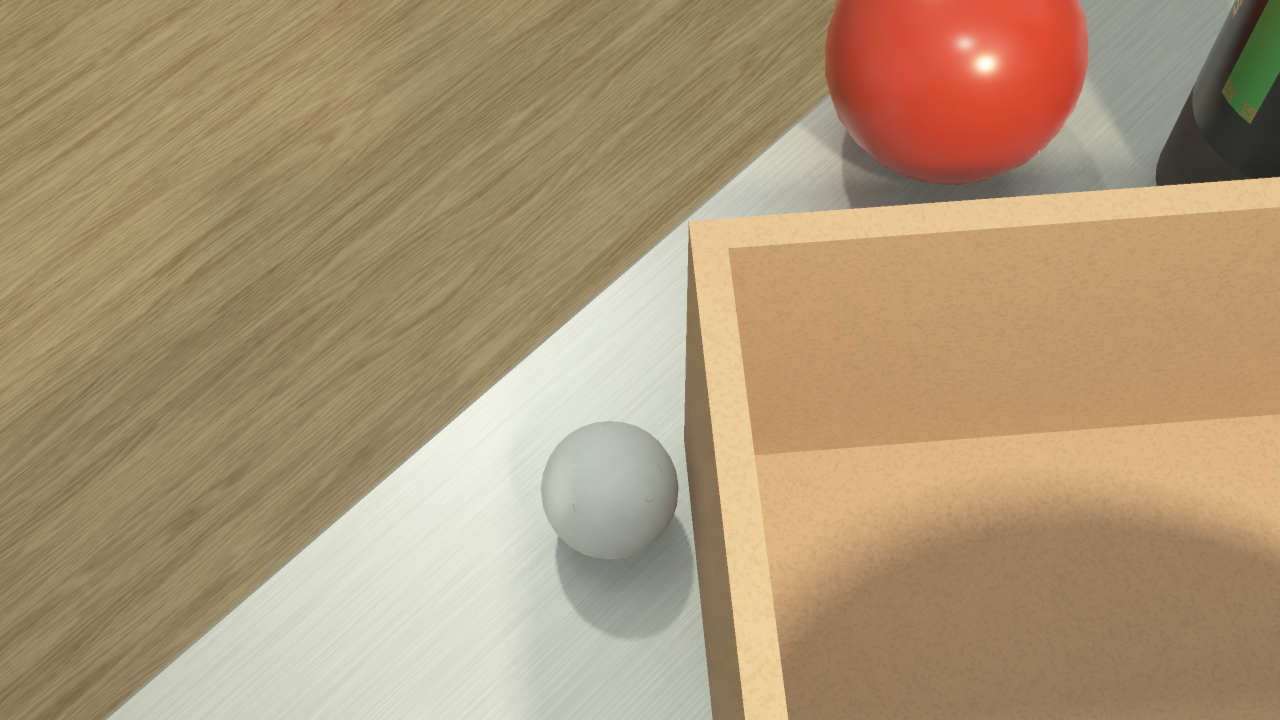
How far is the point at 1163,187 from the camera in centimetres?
34.9

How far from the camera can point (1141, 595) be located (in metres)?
0.422

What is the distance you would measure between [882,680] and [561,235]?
3.920 feet

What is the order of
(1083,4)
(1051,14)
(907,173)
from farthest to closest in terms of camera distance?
(1083,4) > (907,173) > (1051,14)

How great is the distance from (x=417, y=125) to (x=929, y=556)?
130.7 centimetres

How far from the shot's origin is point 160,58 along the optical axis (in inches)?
67.08

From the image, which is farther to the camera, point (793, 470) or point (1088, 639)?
point (793, 470)

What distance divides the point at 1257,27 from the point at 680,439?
20.5 cm

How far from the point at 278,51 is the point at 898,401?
4.682 ft

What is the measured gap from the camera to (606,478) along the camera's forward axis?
0.403 meters

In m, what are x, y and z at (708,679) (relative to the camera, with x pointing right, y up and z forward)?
(0.020, -0.091, 0.416)

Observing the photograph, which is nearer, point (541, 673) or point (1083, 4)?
point (541, 673)

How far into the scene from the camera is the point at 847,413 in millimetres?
426

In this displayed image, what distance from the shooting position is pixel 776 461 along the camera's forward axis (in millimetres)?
445

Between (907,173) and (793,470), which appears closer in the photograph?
(793,470)

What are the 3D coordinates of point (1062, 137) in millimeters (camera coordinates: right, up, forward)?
(146, 77, 506)

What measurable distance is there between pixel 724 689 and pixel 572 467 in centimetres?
8.7

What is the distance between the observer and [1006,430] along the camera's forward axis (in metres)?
0.445

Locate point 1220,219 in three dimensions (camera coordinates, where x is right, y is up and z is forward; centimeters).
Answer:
(13.9, 3.4, 34.9)

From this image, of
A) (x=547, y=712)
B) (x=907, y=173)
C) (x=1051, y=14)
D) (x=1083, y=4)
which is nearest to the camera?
(x=547, y=712)

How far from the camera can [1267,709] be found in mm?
406

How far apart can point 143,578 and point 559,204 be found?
57.7 cm

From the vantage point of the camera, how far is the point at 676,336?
1.542ft
